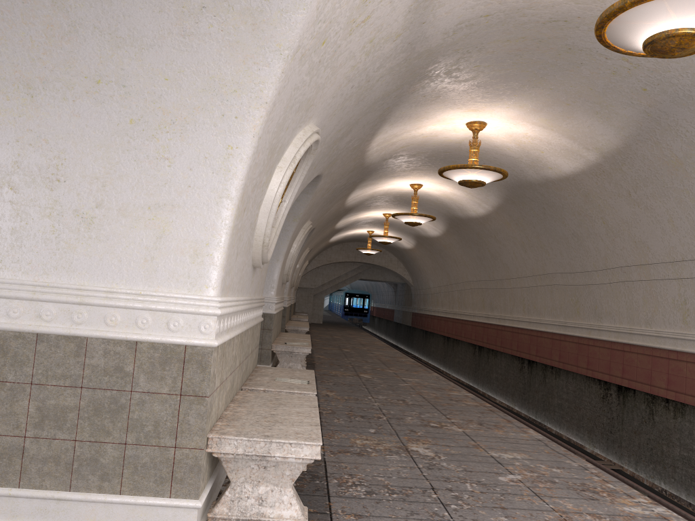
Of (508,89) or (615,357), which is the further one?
(615,357)

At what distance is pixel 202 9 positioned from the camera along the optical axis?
274 centimetres

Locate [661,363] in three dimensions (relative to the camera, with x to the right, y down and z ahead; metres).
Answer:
(4.48, 1.47, 8.60)

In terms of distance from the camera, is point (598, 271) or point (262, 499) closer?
point (262, 499)

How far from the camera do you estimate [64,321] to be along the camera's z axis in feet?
10.1

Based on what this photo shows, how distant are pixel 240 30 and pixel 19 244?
1574mm

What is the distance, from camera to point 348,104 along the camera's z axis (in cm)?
547

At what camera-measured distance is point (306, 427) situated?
354cm

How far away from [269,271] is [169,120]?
6.17 metres

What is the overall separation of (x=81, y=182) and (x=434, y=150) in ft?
26.5

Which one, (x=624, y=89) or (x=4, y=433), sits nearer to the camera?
(x=4, y=433)

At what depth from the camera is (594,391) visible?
10.7 metres

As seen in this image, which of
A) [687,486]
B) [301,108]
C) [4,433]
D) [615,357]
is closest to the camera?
[4,433]

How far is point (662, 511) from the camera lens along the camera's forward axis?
4.19m

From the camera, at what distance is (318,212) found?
11.5 m

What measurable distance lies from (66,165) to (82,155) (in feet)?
0.34

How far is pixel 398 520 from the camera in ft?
11.7

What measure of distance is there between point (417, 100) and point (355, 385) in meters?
4.30

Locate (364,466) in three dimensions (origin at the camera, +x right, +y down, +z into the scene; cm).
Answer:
(13, 160, 467)

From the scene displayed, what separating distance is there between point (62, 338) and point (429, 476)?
283cm

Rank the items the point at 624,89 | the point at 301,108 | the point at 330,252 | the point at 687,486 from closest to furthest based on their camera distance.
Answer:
the point at 301,108, the point at 624,89, the point at 687,486, the point at 330,252

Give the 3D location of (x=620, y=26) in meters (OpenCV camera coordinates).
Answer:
(1.79, -1.54, 3.95)

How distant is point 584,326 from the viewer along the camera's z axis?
1097 centimetres
